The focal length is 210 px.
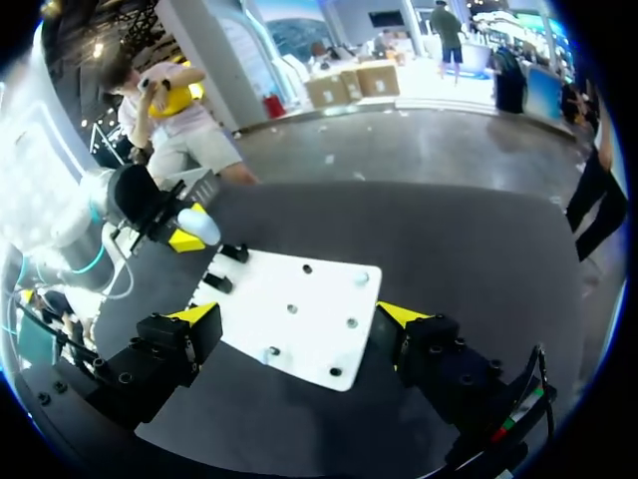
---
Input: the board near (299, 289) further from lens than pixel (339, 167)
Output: nope
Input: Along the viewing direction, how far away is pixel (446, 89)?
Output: 196.8 centimeters
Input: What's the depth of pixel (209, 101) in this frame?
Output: 293.3 centimeters
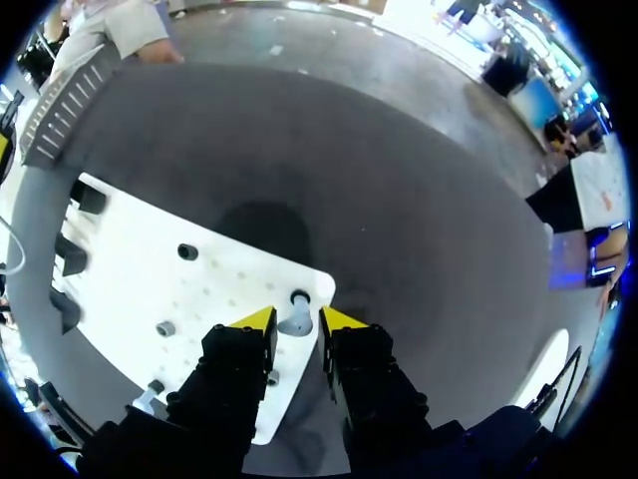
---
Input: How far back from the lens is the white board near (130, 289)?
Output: 12.0 centimeters
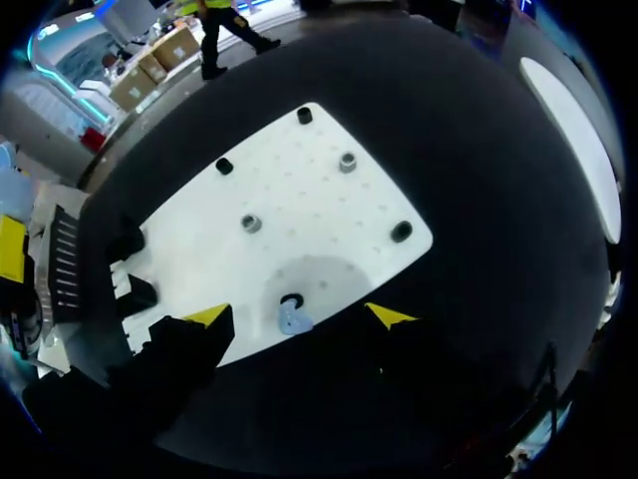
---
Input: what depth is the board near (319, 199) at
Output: 14.2 centimeters
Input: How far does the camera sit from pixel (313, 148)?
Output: 15.3 centimeters
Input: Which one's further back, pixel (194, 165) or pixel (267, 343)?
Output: pixel (194, 165)
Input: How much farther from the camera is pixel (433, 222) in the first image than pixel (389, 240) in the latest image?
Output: 14.7 centimeters
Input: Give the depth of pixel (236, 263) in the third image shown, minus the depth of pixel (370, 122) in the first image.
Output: -200.1 centimeters
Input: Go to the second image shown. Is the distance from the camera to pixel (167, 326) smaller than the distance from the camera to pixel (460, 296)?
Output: yep
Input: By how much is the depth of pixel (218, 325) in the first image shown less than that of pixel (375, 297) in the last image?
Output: 2.9 centimeters
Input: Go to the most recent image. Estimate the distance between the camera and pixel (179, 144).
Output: 20.3 centimeters
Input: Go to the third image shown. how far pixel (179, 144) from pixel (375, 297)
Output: 25.4 centimeters
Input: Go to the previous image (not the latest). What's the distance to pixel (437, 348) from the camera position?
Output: 13.0 centimeters
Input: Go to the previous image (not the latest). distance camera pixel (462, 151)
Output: 16.7 centimeters
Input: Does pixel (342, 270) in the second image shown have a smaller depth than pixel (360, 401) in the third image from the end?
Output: yep
